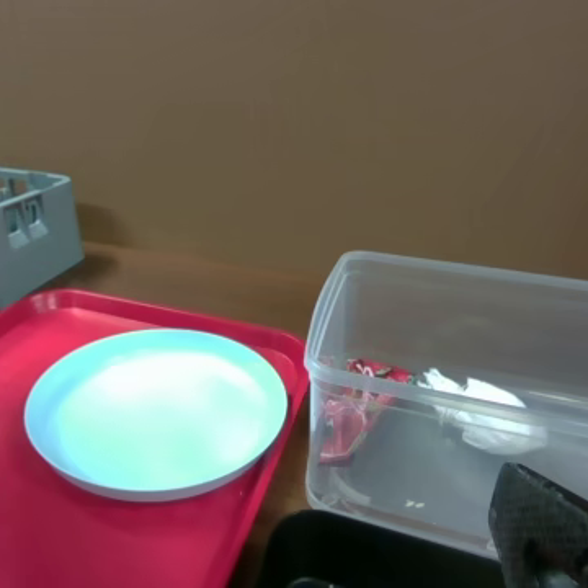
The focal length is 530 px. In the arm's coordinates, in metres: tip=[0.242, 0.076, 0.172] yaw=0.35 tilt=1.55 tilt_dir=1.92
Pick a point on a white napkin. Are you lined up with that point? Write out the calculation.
White napkin: pixel (505, 438)
Spot straight below the gripper: below the image
Error right in the image ≈ 0.133 m
Error up in the image ≈ 0.131 m
Image right, in the arm's axes = (cos(yaw), sin(yaw)) = (cos(0.35), sin(0.35)) = (0.939, 0.343)
Image up, in the arm's axes = (-sin(yaw), cos(yaw)) = (-0.343, 0.939)
Move = error right · image right + error up · image up = 0.133 · (0.939, 0.343) + 0.131 · (-0.343, 0.939) = (0.080, 0.169) m
New position = tip + move = (0.242, 0.076) + (0.080, 0.169) = (0.322, 0.245) m
Length of the move = √(0.080² + 0.169²) = 0.187 m
Lined up (within 0.02 m)? 0.187 ≥ 0.02, so no
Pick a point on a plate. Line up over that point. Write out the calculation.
Plate: pixel (155, 409)
Spot straight below the gripper: below the image
Error right in the image ≈ -0.056 m
Error up in the image ≈ 0.248 m
Image right, in the arm's axes = (cos(yaw), sin(yaw)) = (cos(0.35), sin(0.35)) = (0.939, 0.343)
Image up, in the arm's axes = (-sin(yaw), cos(yaw)) = (-0.343, 0.939)
Move = error right · image right + error up · image up = -0.056 · (0.939, 0.343) + 0.248 · (-0.343, 0.939) = (-0.138, 0.214) m
New position = tip + move = (0.242, 0.076) + (-0.138, 0.214) = (0.104, 0.290) m
Length of the move = √((-0.138)² + 0.214²) = 0.255 m
Lined up before the move (within 0.02 m)? 0.255 ≥ 0.02, so no
